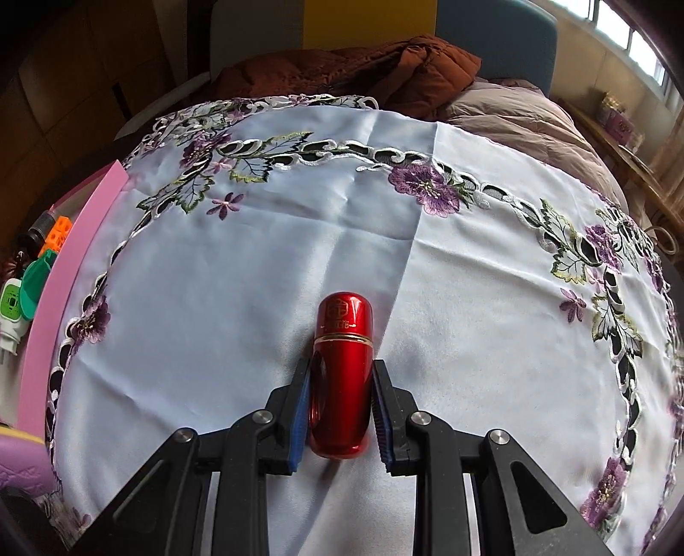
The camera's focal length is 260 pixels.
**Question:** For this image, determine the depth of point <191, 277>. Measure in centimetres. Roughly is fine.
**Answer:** roughly 14 centimetres

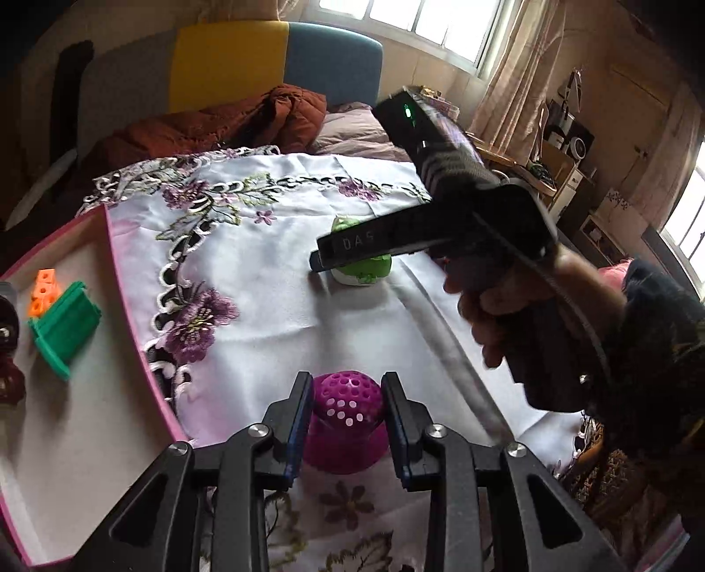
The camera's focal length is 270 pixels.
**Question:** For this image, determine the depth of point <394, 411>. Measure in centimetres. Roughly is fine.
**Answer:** roughly 9 centimetres

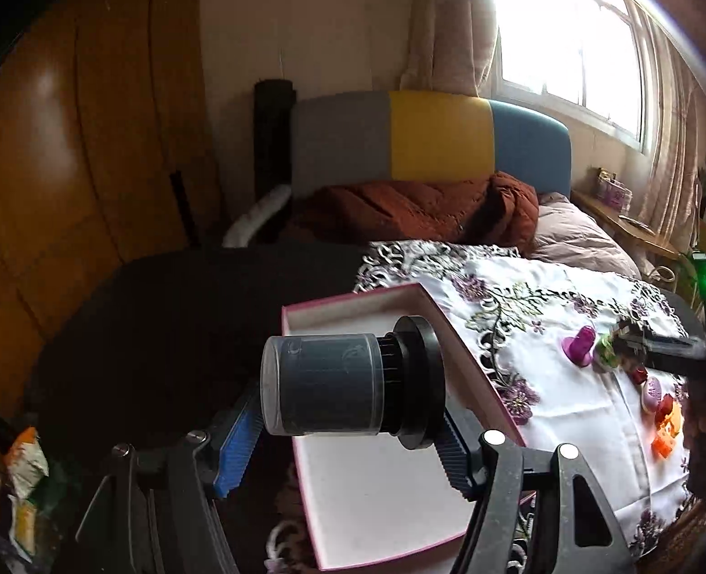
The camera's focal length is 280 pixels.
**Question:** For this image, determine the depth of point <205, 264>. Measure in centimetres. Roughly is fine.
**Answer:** roughly 53 centimetres

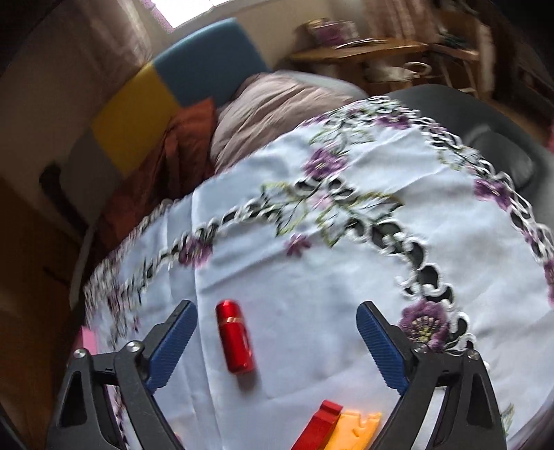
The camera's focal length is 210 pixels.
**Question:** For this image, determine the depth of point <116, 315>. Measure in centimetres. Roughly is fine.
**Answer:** roughly 29 centimetres

